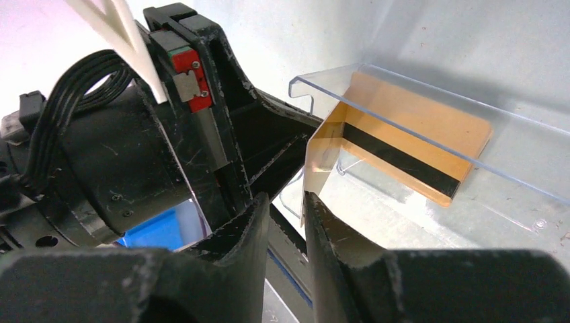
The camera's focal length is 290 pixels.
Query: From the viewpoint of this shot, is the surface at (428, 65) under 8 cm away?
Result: No
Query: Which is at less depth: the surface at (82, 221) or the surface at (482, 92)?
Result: The surface at (82, 221)
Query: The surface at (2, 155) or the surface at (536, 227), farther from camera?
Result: The surface at (536, 227)
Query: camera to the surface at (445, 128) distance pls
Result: 15.9 cm
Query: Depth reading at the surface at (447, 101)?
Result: 16.2 cm
